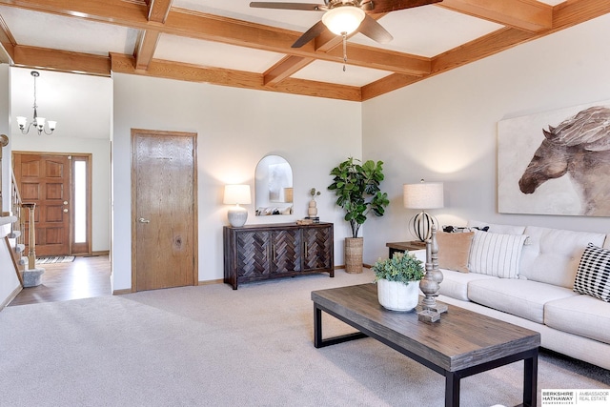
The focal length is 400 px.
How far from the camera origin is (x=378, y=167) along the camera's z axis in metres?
5.57

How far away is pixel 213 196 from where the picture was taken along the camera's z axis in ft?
17.1

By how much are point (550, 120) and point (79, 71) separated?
4964 mm

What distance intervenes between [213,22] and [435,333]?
3.19 meters

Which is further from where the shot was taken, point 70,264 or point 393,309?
point 70,264

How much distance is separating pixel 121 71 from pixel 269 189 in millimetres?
2323

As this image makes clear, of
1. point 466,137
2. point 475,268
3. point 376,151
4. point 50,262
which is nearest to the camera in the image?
point 475,268

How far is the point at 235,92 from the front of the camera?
5324 millimetres

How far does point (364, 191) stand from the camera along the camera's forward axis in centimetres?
571

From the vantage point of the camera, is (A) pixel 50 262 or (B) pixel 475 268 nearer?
(B) pixel 475 268

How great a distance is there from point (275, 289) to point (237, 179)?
1561 mm

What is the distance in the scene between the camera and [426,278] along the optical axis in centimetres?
232

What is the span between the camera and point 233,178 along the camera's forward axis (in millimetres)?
5336

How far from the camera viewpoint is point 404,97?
17.5 feet

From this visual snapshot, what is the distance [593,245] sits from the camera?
289 centimetres

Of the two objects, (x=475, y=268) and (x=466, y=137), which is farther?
(x=466, y=137)

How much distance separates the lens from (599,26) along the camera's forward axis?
3225mm

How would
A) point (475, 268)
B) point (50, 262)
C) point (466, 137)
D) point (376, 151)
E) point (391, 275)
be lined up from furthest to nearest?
point (50, 262)
point (376, 151)
point (466, 137)
point (475, 268)
point (391, 275)

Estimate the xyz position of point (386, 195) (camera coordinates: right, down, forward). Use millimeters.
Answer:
(1162, -109, 5656)

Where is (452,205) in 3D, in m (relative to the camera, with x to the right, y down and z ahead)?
(1.71, 0.02, 4.61)

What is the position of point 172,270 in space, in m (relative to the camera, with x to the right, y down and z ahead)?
(-1.67, 0.84, 4.98)

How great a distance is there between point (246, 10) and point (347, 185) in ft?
9.21

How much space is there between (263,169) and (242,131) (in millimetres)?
588
